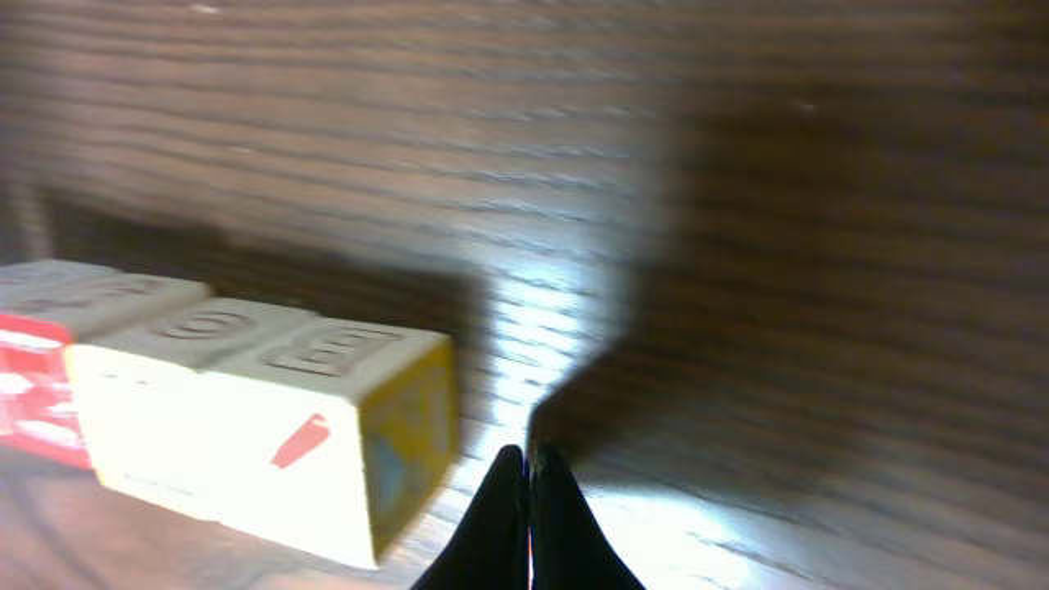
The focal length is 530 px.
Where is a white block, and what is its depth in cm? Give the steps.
Location: (140, 399)
Endpoints: (112, 488), (208, 300)
Apparent size = sqrt((208 - 112)^2 + (488 - 300)^2) = 211 px
Real size ≈ 4.0 cm
Distance from the camera = focal length * real size / apparent size = 530 * 4.0 / 211 = 10.0 cm
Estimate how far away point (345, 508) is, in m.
0.08
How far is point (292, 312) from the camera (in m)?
0.11
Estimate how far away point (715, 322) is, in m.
0.08
